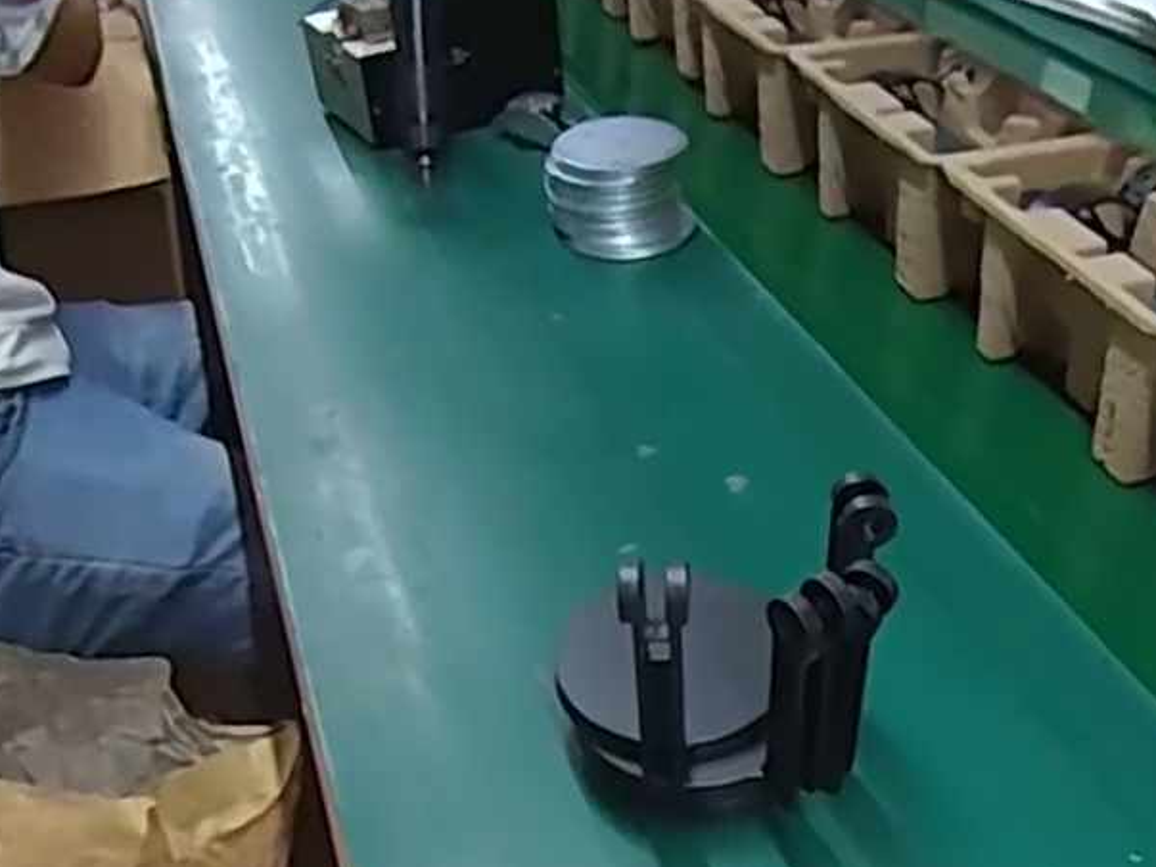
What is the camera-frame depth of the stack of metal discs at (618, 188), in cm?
90.9
